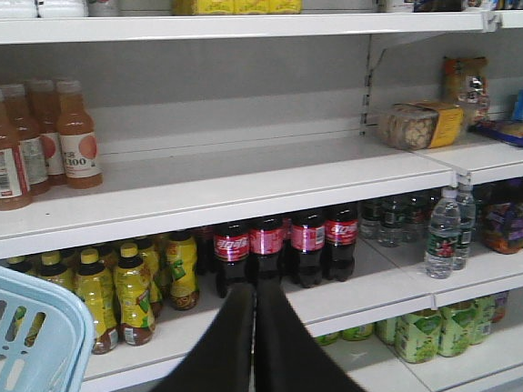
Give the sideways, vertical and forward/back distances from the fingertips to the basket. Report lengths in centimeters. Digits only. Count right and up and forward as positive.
[-18.8, -16.6, 22.2]
